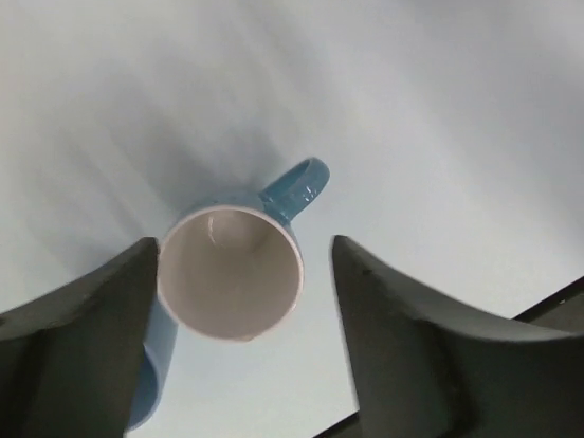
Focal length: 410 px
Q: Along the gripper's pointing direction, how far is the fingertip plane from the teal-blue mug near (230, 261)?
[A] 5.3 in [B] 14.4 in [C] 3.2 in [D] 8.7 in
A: C
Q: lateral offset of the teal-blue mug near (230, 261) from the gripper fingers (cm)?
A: 1.2 cm to the left
